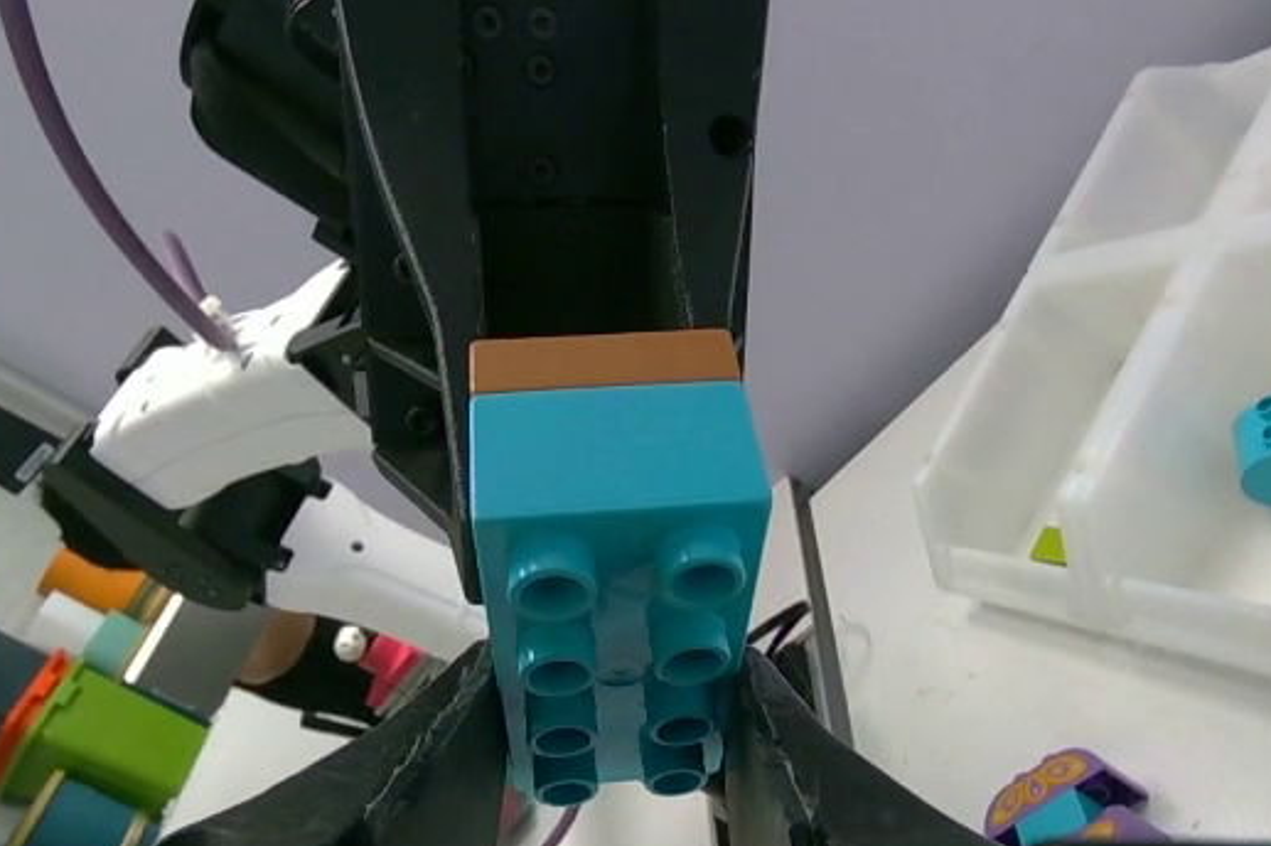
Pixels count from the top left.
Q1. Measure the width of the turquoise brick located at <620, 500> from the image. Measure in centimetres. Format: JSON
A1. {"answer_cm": 3.0}

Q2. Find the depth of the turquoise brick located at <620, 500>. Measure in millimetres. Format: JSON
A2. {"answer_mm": 100}

